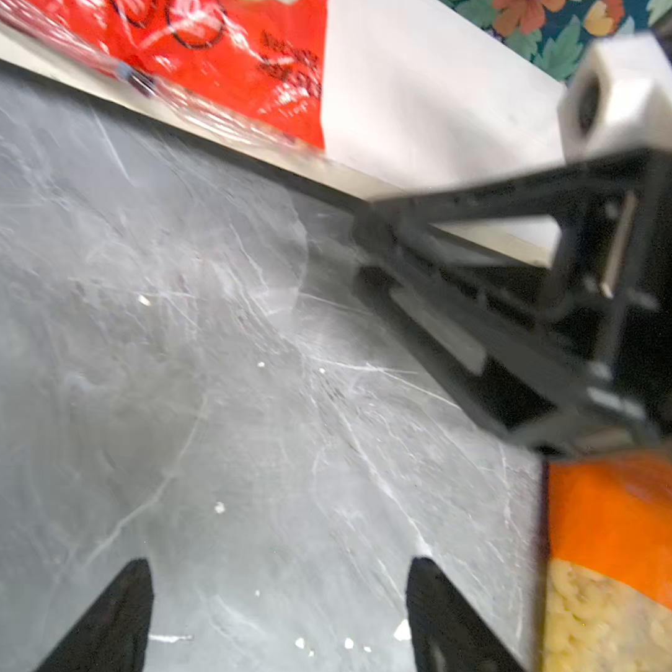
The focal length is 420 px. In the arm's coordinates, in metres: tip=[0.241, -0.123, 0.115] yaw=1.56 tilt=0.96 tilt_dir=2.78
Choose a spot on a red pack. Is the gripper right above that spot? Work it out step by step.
Red pack: at (169, 22)
Where the gripper would land: (171, 564)
Error right in the image ≈ -0.041 m
Error up in the image ≈ 0.172 m
Image right, in the arm's axes = (cos(yaw), sin(yaw)) = (cos(1.56), sin(1.56)) = (0.011, 1.000)
Image up, in the arm's axes = (-sin(yaw), cos(yaw)) = (-1.000, 0.011)
Move = error right × image right + error up × image up = -0.041 × (0.011, 1.000) + 0.172 × (-1.000, 0.011) = (-0.172, -0.039) m
Goal = tip + move = (0.241, -0.123) + (-0.172, -0.039) = (0.069, -0.162) m
Distance to move = √((-0.172)² + (-0.039)²) = 0.176 m
Lined up (within 0.02 m)? 0.176 ≥ 0.02, so no
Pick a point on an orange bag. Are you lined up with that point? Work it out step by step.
Orange bag: at (653, 641)
Where the gripper would land: (171, 564)
Error right in the image ≈ 0.292 m
Error up in the image ≈ -0.046 m
Image right, in the arm's axes = (cos(yaw), sin(yaw)) = (cos(1.56), sin(1.56)) = (0.011, 1.000)
Image up, in the arm's axes = (-sin(yaw), cos(yaw)) = (-1.000, 0.011)
Move = error right × image right + error up × image up = 0.292 × (0.011, 1.000) + (-0.046) × (-1.000, 0.011) = (0.049, 0.291) m
Goal = tip + move = (0.241, -0.123) + (0.049, 0.291) = (0.290, 0.168) m
Distance to move = √(0.049² + 0.291²) = 0.295 m
Lined up (within 0.02 m)? 0.295 ≥ 0.02, so no
